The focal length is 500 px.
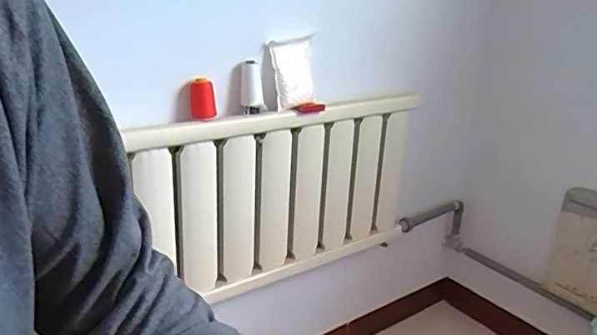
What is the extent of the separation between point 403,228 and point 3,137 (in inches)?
63.80

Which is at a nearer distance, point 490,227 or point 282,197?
point 282,197

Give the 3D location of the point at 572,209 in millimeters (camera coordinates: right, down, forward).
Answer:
(868, 133, 1595)

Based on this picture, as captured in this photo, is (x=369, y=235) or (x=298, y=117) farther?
(x=369, y=235)

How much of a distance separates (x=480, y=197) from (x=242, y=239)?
3.147 feet

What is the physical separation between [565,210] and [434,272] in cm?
56.8

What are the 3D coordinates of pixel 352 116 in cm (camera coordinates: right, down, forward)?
(15.4, -14.7, 143.9)

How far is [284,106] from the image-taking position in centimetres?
128.4

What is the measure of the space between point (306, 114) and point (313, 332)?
0.918 meters

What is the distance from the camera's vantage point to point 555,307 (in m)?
1.714

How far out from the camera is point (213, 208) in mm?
1268

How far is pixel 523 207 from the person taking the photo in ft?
5.732

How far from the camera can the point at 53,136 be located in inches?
12.14

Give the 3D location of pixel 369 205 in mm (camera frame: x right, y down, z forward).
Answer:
(233, 124, 1645)

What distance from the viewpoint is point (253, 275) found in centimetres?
140.4

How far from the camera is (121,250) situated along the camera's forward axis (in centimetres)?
36.6

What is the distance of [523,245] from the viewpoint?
178.7 cm

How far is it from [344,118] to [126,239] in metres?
1.097

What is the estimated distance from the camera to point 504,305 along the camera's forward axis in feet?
6.293

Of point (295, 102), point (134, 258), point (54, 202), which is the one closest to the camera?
point (54, 202)

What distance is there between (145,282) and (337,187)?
46.92 inches

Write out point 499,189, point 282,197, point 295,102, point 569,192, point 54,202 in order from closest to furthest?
point 54,202, point 295,102, point 282,197, point 569,192, point 499,189

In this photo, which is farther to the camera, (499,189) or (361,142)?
(499,189)
